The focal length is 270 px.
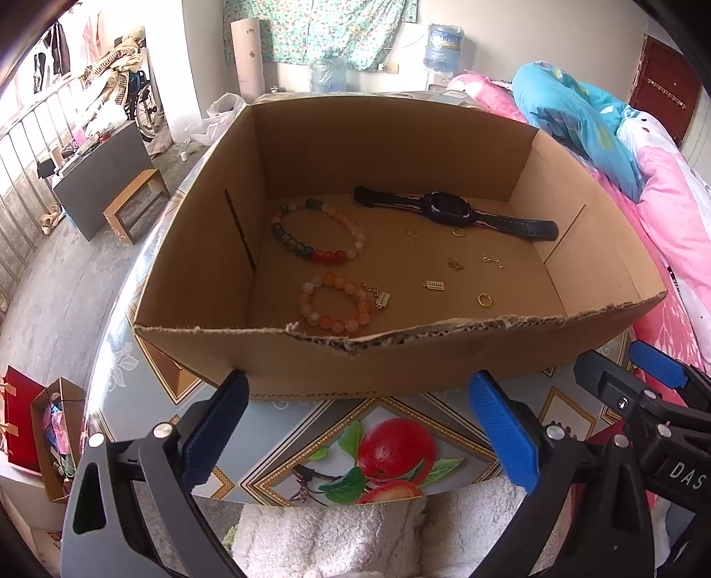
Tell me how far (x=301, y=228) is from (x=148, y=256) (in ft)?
0.565

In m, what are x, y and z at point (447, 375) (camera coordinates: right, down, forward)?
(0.047, 0.039, 0.132)

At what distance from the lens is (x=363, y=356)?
0.304 ft

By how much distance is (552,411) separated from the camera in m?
0.164

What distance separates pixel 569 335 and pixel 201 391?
9.02 inches

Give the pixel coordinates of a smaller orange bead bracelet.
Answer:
(336, 305)

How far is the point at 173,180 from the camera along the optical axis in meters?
1.084

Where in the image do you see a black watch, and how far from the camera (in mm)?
[449,208], 252 mm

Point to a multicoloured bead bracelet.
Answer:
[318, 235]

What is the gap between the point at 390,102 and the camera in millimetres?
190

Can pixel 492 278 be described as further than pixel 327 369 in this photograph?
Yes

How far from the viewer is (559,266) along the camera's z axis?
0.215 meters

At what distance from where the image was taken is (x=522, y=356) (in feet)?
0.401

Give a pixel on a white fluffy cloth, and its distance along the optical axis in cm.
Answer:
(355,534), 13.7 cm

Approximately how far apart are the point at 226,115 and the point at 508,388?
1.789 m

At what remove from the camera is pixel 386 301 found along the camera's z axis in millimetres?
209

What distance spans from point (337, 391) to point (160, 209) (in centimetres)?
128.8

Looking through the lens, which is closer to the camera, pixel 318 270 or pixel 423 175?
pixel 318 270

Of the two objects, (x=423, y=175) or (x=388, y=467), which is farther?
(x=423, y=175)

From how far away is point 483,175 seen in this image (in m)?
0.257

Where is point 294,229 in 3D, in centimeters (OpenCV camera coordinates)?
(-5.8, -6.7, 24.8)

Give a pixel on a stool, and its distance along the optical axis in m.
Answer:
[133, 205], 0.949 m

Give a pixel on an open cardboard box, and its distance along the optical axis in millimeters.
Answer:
[310, 355], 90 millimeters
